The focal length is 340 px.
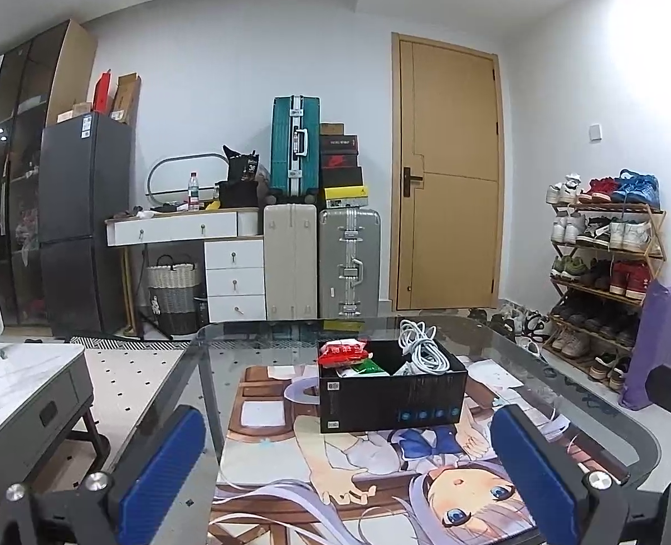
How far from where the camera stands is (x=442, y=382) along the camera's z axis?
1.206ft

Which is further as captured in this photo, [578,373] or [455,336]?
[578,373]

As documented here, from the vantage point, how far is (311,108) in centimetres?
183.2

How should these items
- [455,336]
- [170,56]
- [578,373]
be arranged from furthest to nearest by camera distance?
[170,56] > [578,373] > [455,336]

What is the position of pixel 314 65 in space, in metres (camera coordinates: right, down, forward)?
(-0.163, -1.518, 2.171)

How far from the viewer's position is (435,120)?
91.82 inches

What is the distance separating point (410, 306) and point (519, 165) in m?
1.44

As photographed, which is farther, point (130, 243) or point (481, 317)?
point (481, 317)

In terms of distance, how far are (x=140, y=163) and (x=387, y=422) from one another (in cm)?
251.1

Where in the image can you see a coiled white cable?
(421, 350)

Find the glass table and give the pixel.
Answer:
[624, 433]

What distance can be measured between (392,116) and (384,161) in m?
0.36

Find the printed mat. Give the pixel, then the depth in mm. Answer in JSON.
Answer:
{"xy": [351, 495], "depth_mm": 265}

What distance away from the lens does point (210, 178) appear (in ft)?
7.08

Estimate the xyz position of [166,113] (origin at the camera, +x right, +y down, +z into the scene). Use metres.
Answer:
(-1.234, -1.191, 2.098)

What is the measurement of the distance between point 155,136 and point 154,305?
1.23 meters

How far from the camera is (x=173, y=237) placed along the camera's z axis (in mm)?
1798

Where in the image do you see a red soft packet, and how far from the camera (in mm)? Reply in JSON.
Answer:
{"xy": [344, 353], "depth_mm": 401}

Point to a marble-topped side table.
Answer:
(5, 394)

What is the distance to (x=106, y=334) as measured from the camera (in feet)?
5.93

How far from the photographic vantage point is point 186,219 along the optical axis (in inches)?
70.52

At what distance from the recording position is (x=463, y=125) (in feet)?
7.74
